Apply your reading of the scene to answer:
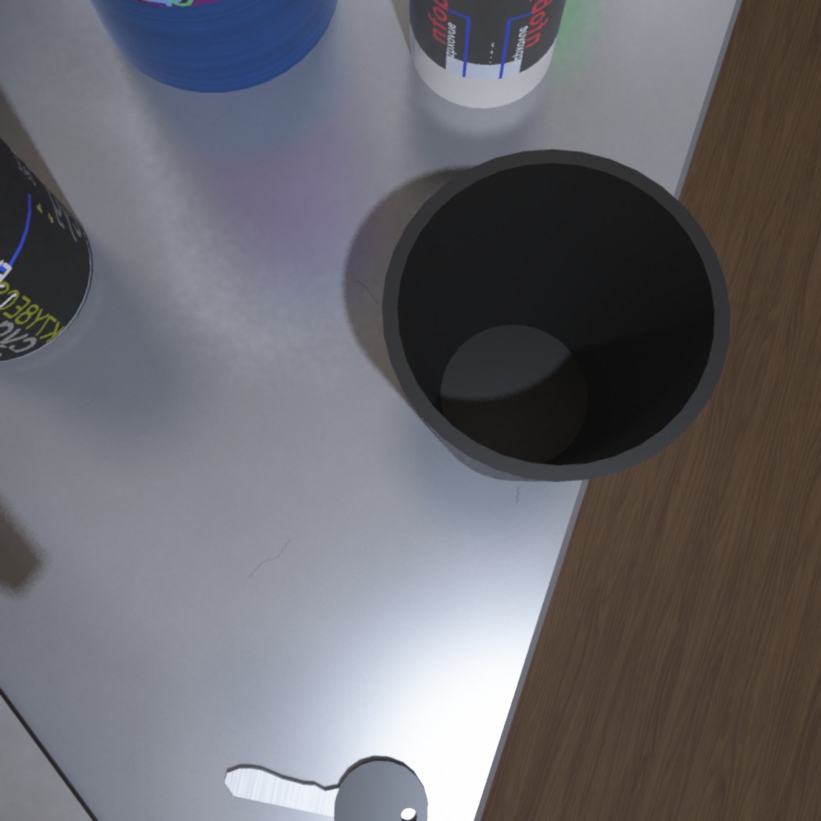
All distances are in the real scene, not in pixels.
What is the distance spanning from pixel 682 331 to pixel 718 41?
0.14m

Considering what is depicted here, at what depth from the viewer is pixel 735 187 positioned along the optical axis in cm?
100.7

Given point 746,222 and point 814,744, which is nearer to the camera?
point 814,744

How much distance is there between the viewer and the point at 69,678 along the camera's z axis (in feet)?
0.75

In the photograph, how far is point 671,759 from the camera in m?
0.88

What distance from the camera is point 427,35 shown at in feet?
0.79

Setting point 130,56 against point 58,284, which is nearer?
point 58,284

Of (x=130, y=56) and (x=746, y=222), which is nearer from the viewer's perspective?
(x=130, y=56)

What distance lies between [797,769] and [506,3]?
0.89m

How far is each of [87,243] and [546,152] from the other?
14.3 cm

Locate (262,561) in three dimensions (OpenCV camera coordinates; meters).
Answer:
(-0.040, 0.041, 0.235)

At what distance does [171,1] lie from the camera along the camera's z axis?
8.78 inches

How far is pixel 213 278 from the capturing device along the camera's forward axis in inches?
9.92

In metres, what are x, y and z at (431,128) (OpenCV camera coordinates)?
(0.006, -0.085, 0.261)

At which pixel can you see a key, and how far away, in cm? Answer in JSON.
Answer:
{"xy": [346, 802], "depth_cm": 22.0}

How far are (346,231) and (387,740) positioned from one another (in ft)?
0.46

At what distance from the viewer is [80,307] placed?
251 millimetres

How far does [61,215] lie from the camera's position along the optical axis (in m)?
0.23
